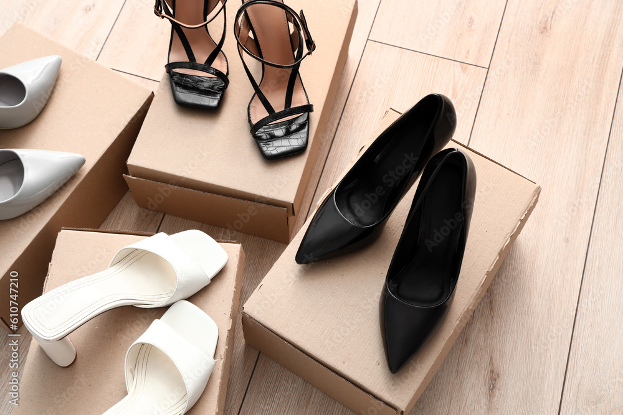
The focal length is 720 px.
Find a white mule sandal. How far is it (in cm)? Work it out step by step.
Position in the image: (124, 286)
Opposite edges: (29, 331), (218, 245)
Span in the image = √((218 - 29)² + (331 - 245)²) = 208 px
True span ≈ 21.0 cm
Depth = focal length × true span / span in the image = 720 × 21.0 / 208 = 72.7 cm
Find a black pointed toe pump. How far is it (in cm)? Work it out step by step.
Position in the image: (427, 257)
Opposite edges: (394, 373), (459, 150)
Span in the image = √((459 - 394)² + (373 - 150)²) = 232 px
True span ≈ 23.1 cm
Depth = focal length × true span / span in the image = 720 × 23.1 / 232 = 71.7 cm
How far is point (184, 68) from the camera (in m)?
0.849
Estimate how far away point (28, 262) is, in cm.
77.9
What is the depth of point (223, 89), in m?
0.833
